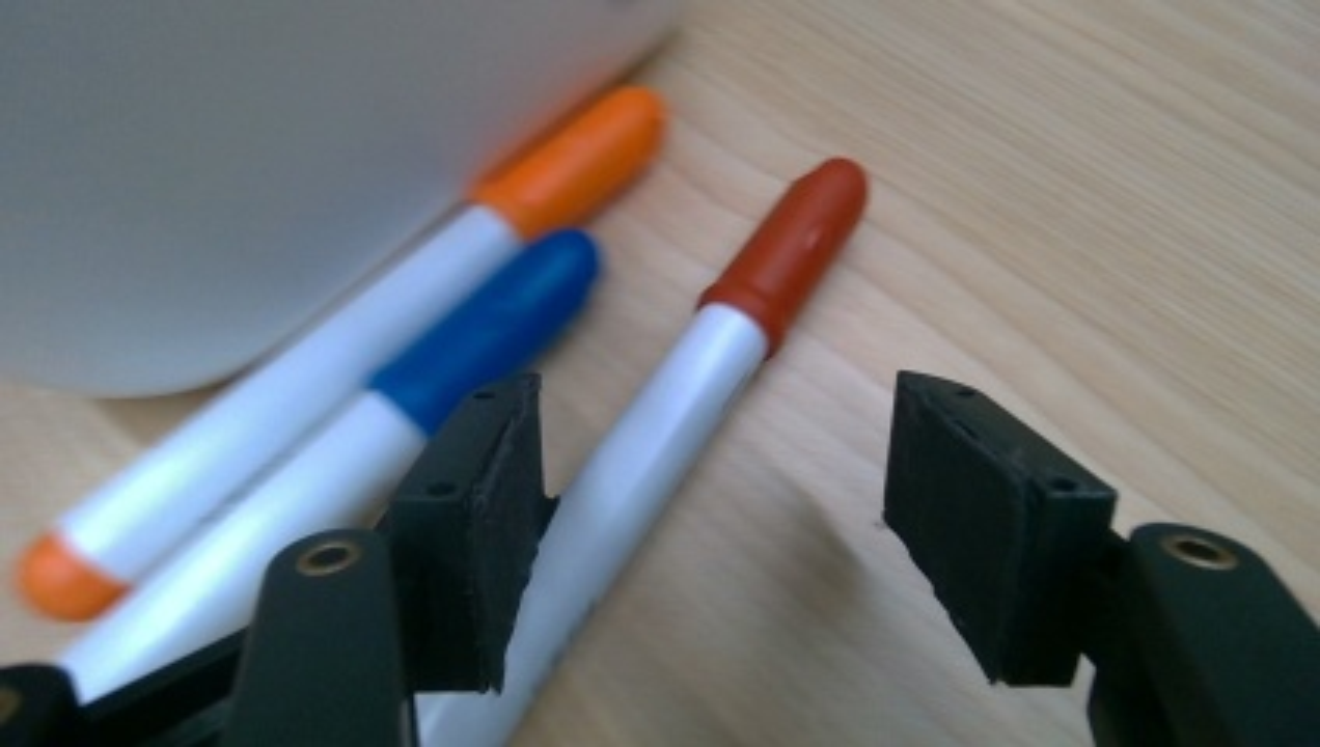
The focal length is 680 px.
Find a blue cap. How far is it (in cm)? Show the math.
Pixel: (512, 319)
Edge pixels: (402, 409), (596, 247)
Span in pixels = sqrt((596 - 402)^2 + (409 - 247)^2) = 253 px
Physical span: about 4.4 cm
Depth = focal length * physical span / span in pixels = 680 * 4.4 / 253 = 11.8 cm
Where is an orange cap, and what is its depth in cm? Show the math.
Pixel: (555, 182)
Edge pixels: (556, 135), (603, 201)
Span in pixels = sqrt((603 - 556)^2 + (201 - 135)^2) = 81 px
Physical span: about 1.5 cm
Depth = focal length * physical span / span in pixels = 680 * 1.5 / 81 = 12.6 cm
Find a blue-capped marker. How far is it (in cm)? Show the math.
Pixel: (191, 605)
Edge pixels: (309, 439), (371, 509)
Span in pixels = sqrt((371 - 309)^2 + (509 - 439)^2) = 94 px
Physical span: about 1.4 cm
Depth = focal length * physical span / span in pixels = 680 * 1.4 / 94 = 10.1 cm
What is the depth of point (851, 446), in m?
0.125
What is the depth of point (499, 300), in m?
0.116
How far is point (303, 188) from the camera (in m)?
0.095
